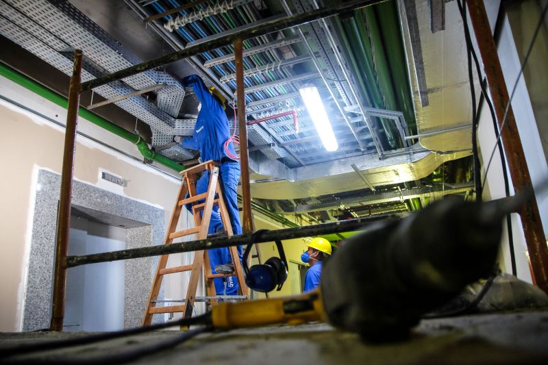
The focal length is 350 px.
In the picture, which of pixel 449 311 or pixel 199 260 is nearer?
pixel 449 311

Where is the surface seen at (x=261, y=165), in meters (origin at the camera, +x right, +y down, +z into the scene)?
(-0.21, -0.28, 5.68)

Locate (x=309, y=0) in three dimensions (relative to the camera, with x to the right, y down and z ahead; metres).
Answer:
(0.27, -1.40, 2.67)

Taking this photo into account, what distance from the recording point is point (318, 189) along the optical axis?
6.62 m

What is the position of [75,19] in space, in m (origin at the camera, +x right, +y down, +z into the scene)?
(-1.58, -1.30, 2.76)

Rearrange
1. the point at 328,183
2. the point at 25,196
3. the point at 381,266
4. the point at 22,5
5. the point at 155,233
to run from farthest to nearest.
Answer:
1. the point at 328,183
2. the point at 155,233
3. the point at 25,196
4. the point at 22,5
5. the point at 381,266

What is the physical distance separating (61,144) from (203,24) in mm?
1927

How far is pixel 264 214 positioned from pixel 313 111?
4506 millimetres

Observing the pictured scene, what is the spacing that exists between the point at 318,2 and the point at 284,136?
2578 millimetres

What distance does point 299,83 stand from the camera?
3.99 m

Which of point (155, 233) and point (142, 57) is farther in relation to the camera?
point (155, 233)

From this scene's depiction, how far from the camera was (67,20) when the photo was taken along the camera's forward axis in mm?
2762

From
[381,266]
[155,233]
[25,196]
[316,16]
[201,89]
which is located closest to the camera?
[381,266]

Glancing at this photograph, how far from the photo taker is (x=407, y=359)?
0.38 metres

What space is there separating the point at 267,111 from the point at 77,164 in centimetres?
232

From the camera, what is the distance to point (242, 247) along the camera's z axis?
11.8 feet

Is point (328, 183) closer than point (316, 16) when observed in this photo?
No

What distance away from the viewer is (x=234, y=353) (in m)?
0.52

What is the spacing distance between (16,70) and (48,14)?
91cm

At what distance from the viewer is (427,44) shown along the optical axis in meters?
2.73

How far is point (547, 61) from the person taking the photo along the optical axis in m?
1.69

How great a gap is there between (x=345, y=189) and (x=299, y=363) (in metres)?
6.42

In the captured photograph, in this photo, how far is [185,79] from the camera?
3.89 metres
